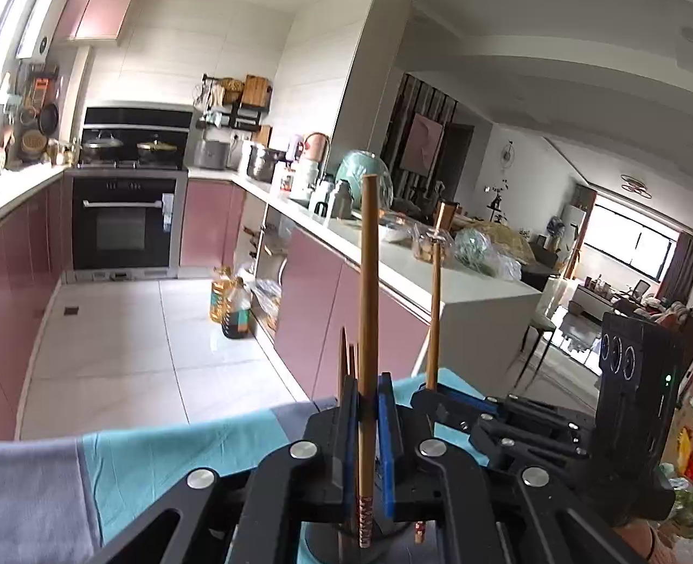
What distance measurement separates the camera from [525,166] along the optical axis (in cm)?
457.1

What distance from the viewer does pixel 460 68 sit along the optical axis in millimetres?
2589

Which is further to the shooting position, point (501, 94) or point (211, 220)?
point (501, 94)

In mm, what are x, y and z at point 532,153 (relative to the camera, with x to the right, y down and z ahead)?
(2964, -2121, 4527)

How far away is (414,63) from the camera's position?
2.782m

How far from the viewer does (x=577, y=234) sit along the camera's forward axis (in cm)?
495.1

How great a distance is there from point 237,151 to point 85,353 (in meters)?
1.859

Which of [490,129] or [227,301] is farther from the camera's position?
[490,129]

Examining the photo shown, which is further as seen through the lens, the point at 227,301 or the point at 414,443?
the point at 227,301

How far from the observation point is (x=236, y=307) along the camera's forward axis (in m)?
1.770

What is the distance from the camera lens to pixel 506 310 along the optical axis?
0.943 m

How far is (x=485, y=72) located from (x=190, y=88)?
2661 mm

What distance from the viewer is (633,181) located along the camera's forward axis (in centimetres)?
359.0

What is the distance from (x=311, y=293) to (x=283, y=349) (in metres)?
0.391

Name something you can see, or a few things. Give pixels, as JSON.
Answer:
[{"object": "upright wooden chopstick", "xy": [369, 296]}, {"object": "black mesh holder", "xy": [345, 552]}]

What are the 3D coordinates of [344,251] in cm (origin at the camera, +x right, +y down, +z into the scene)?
(-0.8, -9.6, 106.0)

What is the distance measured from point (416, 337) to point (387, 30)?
178.2 cm

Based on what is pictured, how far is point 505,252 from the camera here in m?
1.154
